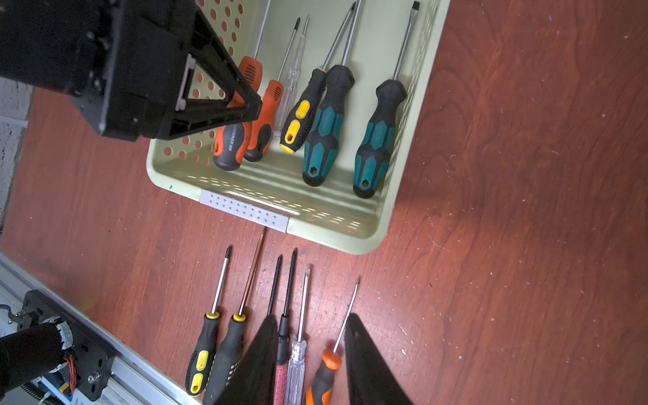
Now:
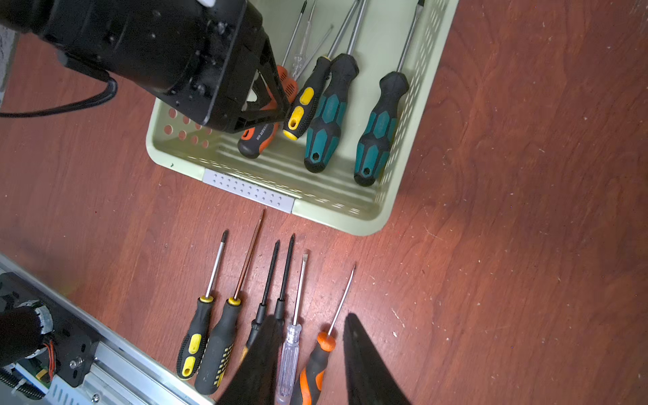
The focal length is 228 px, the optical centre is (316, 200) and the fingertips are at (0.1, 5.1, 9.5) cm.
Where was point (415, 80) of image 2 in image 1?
[412, 86]
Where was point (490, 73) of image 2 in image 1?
[494, 73]
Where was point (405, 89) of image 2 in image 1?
[403, 96]
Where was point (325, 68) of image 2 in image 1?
[320, 80]
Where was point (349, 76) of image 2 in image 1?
[344, 87]
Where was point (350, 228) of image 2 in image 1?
[346, 247]
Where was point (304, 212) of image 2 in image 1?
[299, 231]
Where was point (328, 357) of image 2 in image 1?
[335, 376]
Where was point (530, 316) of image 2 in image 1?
[551, 332]
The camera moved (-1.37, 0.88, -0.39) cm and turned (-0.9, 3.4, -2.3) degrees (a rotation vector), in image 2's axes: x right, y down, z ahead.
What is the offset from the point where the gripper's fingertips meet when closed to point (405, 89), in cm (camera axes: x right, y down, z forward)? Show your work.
Same point in image 1: (403, 96)
Lens distortion: small
Corrected for the turn = (403, 96) rotated by (0.9, -3.4, 2.3) degrees = (392, 97)
Disparity in x = 392 - 405 = -13 px
Pixels from centre = 392 - 316 = 76 px
Depth = (focal length · move right - pixels from centre · move ahead) / disparity = (228 · (-1.37) - 76 · (-0.39)) / (-13) = (-312.36 - (-29.64)) / (-13) = -282.72 / (-13) = 21.7 cm
Right of the camera ≈ 8.6 cm
Down from the camera ≈ -9.9 cm
Offset = (right, down, depth) - fingertips = (8.6, -9.9, 21.7) - (0.1, 5.1, 9.5) = (8.5, -15.0, 12.2) cm
Between the fingers? no
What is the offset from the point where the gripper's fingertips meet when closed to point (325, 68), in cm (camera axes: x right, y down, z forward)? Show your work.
Same point in image 1: (320, 80)
Lens distortion: small
Corrected for the turn = (320, 80) rotated by (0.9, -3.4, 2.3) degrees = (311, 75)
Disparity in x = 311 - 325 = -14 px
Pixels from centre = 311 - 316 = -5 px
Depth = (focal length · move right - pixels from centre · move ahead) / disparity = (228 · (-1.37) - (-5) · (-0.39)) / (-14) = (-312.36 - 1.95) / (-14) = -314.31 / (-14) = 22.5 cm
Right of the camera ≈ 0.9 cm
Down from the camera ≈ -12.3 cm
Offset = (right, down, depth) - fingertips = (0.9, -12.3, 22.5) - (0.1, 5.1, 9.5) = (0.8, -17.4, 13.0) cm
Between the fingers? no
